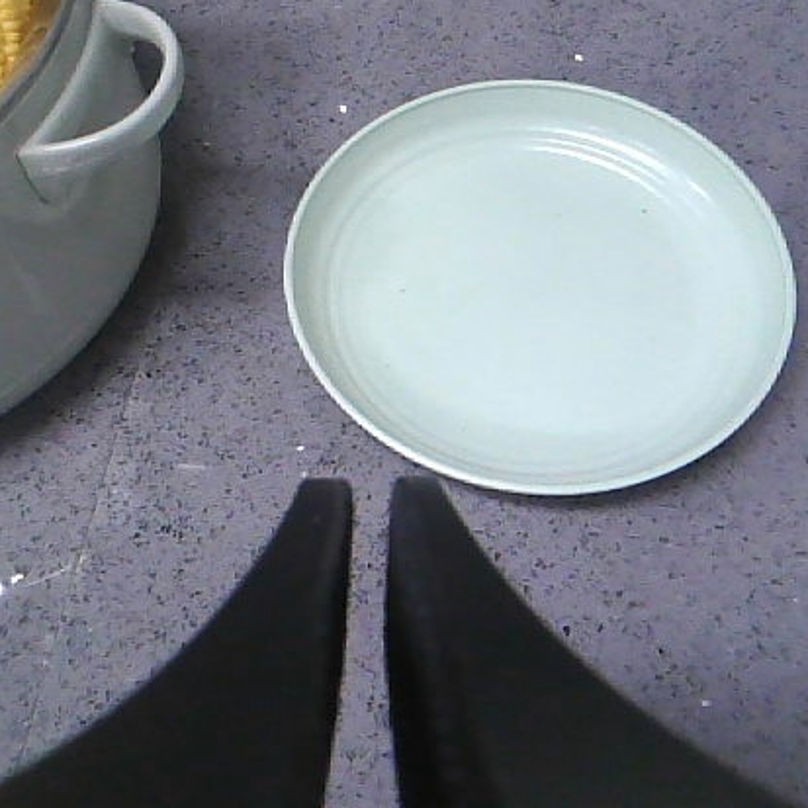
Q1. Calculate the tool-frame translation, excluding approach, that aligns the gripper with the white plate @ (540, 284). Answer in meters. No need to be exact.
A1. Right by 0.07 m, down by 0.06 m

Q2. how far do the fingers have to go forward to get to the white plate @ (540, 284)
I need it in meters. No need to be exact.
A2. 0.28 m

